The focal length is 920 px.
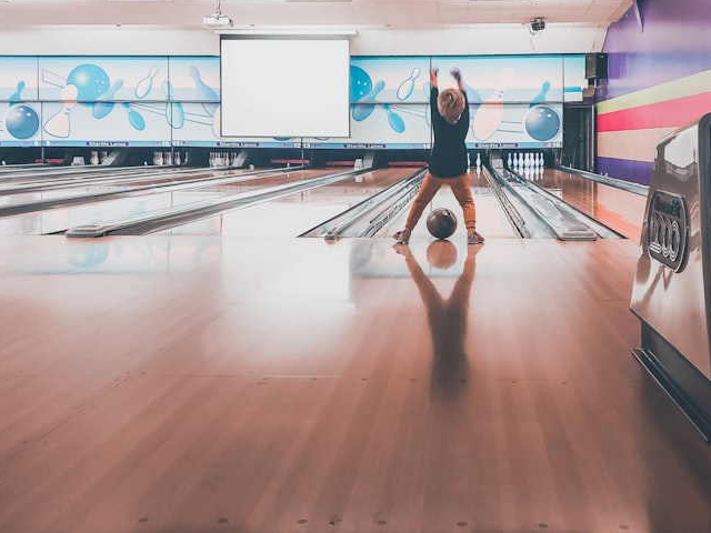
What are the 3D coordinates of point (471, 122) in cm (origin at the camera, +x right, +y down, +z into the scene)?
(182, -226, 1435)

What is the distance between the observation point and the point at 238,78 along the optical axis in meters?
14.1

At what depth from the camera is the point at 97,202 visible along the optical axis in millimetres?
7397

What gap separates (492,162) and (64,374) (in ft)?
43.5

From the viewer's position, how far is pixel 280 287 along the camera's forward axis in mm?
3155

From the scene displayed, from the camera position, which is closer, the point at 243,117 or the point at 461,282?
the point at 461,282

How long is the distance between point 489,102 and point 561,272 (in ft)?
36.7

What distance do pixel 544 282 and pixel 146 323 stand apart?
58.8 inches

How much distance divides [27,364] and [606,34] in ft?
40.6

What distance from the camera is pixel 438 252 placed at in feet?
14.1

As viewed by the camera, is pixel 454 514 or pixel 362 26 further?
pixel 362 26

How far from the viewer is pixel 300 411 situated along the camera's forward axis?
1.68 meters

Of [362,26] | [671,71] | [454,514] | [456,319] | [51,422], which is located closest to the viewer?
[454,514]

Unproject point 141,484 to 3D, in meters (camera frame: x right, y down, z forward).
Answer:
(-0.31, 0.31, 1.32)

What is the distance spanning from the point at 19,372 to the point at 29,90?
1405 centimetres

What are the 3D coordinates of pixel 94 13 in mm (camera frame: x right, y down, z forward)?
(-3439, -3336, 12090)

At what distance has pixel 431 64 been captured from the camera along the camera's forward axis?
14499mm

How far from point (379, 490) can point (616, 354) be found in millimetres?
1032

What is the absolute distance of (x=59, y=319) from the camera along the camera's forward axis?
8.38 ft

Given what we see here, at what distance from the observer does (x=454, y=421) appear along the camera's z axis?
1.62 meters

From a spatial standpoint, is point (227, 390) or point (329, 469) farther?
point (227, 390)

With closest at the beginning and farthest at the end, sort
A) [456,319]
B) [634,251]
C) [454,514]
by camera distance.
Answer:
[454,514], [456,319], [634,251]

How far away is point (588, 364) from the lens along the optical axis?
2048 mm
